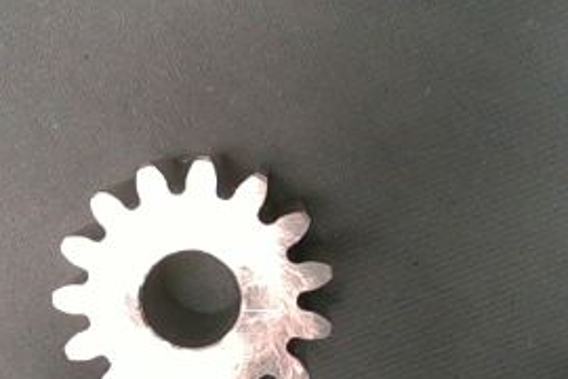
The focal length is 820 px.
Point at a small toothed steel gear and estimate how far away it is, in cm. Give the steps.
Position in the image: (171, 222)
Endpoints: (88, 322), (326, 265)
Span in pixels = √((326 − 88)² + (322 − 265)²) = 245 px
True span ≈ 3.6 cm
Depth = focal length × true span ÷ span in pixels = 820 × 3.6 ÷ 245 = 12.0 cm
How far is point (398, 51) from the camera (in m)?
0.134
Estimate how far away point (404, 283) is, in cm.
14.1
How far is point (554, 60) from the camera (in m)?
0.133
